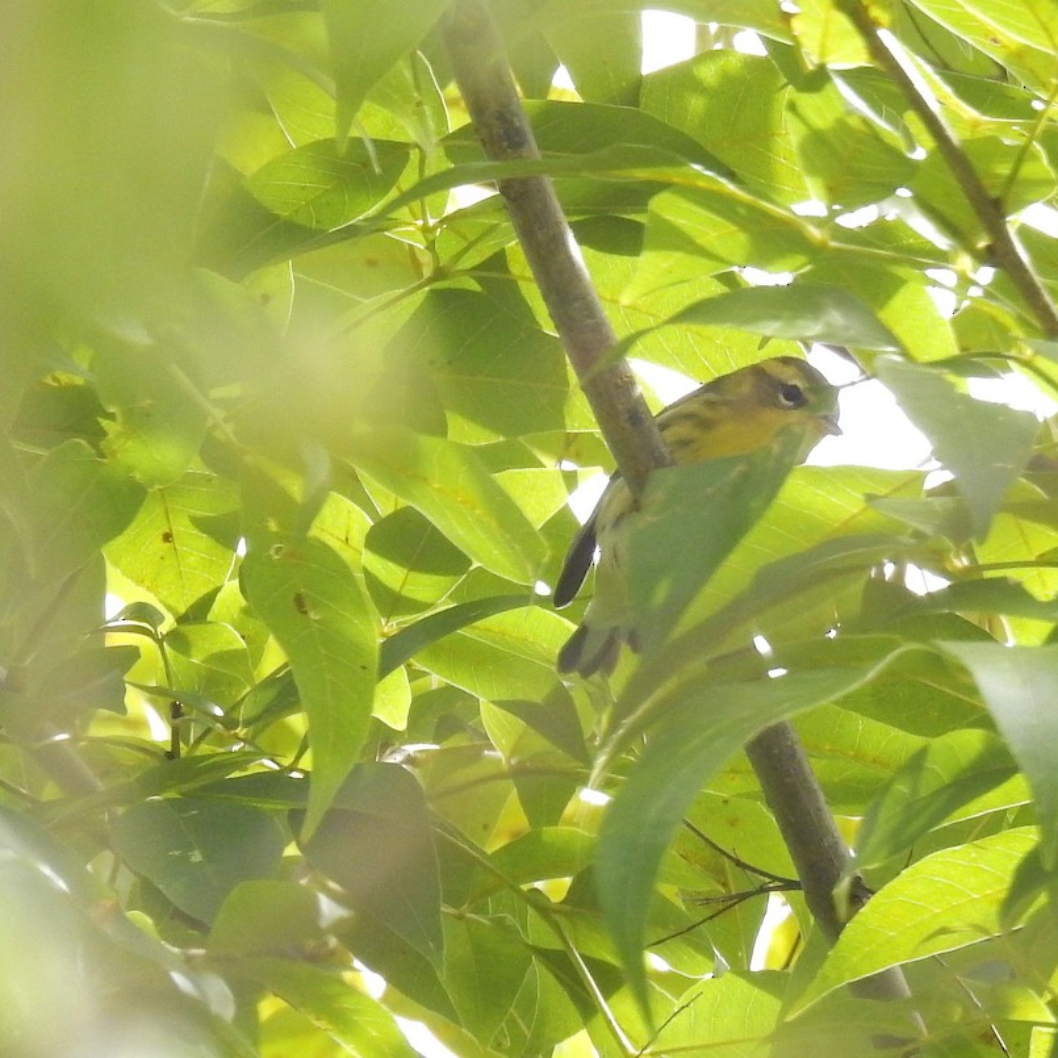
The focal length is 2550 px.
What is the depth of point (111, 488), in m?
0.836
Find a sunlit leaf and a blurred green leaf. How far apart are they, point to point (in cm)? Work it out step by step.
Sunlit leaf: pixel (318, 648), depth ≈ 76.4 cm
Blurred green leaf: pixel (682, 778), depth ≈ 60.6 cm
Offset across the image ≈ 11.0 cm
Depth offset = 76.4 - 60.6 = 15.8 cm
Total distance = √(offset across the image² + depth offset²) = √(11.0² + 15.8²) = 19.3 cm
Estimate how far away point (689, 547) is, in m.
0.638
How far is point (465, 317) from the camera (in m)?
0.888
